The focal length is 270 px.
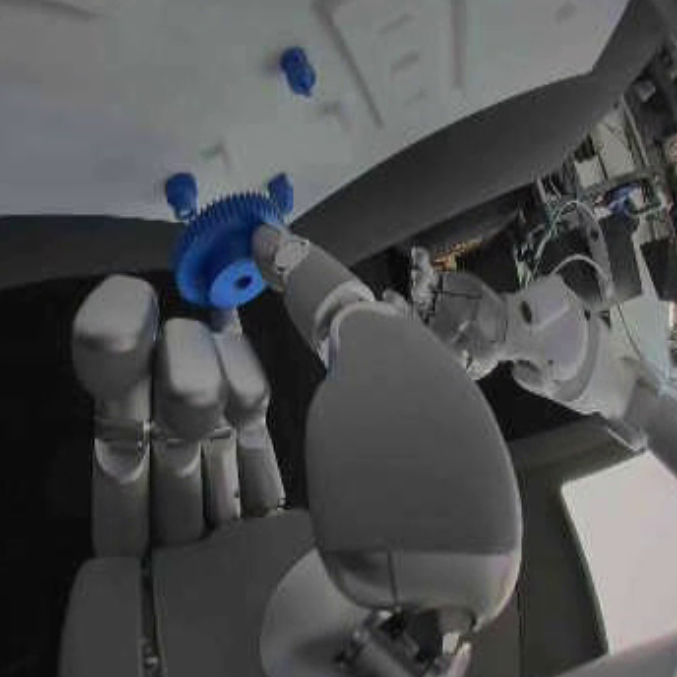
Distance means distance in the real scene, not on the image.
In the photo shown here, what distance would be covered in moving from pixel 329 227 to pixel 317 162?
0.181 m

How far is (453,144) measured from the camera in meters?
0.266

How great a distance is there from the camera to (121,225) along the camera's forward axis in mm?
156

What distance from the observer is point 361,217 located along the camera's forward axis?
393 mm

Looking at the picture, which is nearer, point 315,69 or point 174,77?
point 174,77

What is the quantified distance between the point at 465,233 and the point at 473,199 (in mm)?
800

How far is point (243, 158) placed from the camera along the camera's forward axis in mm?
159

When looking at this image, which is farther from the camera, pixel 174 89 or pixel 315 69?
pixel 315 69

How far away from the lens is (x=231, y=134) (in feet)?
0.439

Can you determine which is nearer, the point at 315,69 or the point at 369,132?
the point at 315,69

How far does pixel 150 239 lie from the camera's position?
19.7 cm

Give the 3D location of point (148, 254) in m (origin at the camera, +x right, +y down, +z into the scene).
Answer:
(-0.188, -0.073, 0.218)

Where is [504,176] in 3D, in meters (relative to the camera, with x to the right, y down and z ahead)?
(0.306, -0.232, 0.407)

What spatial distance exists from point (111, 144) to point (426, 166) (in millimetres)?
318

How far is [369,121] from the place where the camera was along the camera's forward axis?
17.6cm

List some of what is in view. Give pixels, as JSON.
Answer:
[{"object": "small blue toothed gear", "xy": [223, 254]}]

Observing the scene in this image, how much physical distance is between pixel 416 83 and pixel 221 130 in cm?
12.6

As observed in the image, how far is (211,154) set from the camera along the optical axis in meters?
0.140
